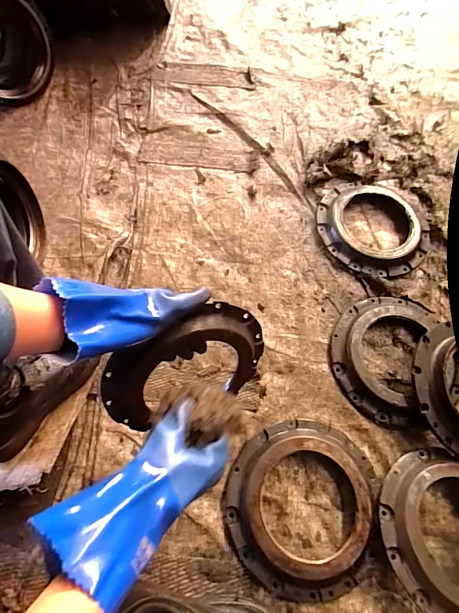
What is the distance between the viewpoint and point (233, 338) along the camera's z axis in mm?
516

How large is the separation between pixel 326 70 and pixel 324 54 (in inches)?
2.16

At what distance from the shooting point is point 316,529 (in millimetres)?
576

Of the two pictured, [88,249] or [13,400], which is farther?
[88,249]

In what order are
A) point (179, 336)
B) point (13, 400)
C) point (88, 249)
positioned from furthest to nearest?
point (88, 249), point (13, 400), point (179, 336)

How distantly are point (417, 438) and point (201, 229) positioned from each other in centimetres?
56.8

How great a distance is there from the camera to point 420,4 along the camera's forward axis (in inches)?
41.17

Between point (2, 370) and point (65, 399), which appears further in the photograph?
point (65, 399)

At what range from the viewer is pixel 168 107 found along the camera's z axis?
2.918 ft

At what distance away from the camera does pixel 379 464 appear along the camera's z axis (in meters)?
0.619

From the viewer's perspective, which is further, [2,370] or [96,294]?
[2,370]

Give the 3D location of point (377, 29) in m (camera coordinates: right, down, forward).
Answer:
(0.409, -0.762, 1.011)

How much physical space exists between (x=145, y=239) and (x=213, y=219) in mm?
151

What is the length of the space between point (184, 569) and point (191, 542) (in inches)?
1.37

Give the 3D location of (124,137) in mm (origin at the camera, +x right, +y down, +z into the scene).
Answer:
(-242, -389, 843)

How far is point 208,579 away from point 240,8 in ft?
4.341

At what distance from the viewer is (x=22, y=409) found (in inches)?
21.61

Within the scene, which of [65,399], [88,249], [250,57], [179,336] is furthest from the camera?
[250,57]

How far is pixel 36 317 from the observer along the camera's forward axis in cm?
34.0

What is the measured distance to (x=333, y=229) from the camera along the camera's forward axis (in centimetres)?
76.5

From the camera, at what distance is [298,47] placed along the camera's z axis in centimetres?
98.1

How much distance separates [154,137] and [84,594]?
33.12 inches

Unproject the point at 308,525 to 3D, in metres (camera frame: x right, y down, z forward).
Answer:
(0.125, 0.344, 0.577)
